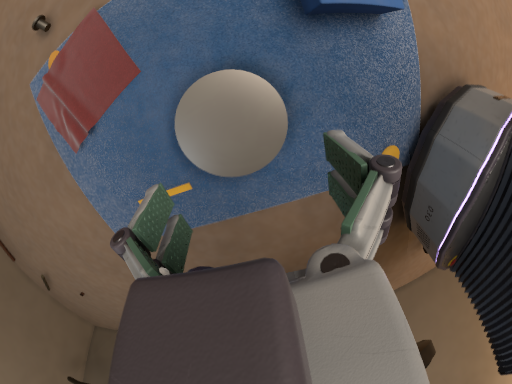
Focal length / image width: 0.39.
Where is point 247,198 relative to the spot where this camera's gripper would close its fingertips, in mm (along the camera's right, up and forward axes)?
(-15, -18, 335)

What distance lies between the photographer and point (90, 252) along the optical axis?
0.585 meters

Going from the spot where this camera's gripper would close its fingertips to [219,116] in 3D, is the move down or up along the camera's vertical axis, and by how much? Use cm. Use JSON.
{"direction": "up", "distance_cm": 12.5}

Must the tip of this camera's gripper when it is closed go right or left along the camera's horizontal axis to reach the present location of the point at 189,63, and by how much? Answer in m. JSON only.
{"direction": "left", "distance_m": 0.115}

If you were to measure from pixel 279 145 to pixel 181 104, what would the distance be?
0.620ft

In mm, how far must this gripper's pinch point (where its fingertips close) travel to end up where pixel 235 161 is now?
237

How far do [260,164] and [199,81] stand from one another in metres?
0.188

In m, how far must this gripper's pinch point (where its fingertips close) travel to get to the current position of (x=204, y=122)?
0.231

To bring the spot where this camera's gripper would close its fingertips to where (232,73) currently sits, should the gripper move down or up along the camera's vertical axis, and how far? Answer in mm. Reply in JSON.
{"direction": "up", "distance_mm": 186}

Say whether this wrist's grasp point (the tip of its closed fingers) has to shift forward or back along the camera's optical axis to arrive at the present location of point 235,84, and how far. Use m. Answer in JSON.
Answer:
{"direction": "forward", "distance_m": 0.149}

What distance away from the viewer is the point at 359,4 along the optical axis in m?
0.180

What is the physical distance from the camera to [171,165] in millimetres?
404

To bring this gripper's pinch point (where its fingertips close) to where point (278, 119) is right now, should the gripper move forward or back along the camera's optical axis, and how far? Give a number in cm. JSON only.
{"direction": "forward", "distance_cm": 18.9}

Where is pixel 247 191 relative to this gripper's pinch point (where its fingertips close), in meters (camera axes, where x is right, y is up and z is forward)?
(-0.015, -0.002, 0.324)

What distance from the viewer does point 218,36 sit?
26.8cm

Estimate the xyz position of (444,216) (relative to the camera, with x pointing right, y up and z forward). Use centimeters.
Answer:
(43.3, -5.6, 30.4)

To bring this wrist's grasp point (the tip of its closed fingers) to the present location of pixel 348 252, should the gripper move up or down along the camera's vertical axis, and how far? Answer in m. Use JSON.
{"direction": "down", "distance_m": 0.019}

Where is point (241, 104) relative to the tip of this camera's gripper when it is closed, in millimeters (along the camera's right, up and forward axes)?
(-19, 142, 169)

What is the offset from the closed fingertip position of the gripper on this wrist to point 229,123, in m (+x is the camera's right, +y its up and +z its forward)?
(-0.040, 0.114, 0.186)

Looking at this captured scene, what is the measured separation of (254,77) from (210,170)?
189 mm
